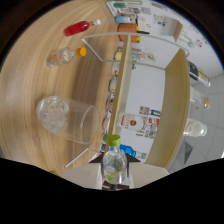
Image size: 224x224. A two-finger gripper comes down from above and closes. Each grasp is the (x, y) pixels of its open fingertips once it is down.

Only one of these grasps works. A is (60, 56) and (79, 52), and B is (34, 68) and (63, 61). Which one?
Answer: A

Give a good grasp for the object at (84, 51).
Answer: [[70, 44], [71, 62]]

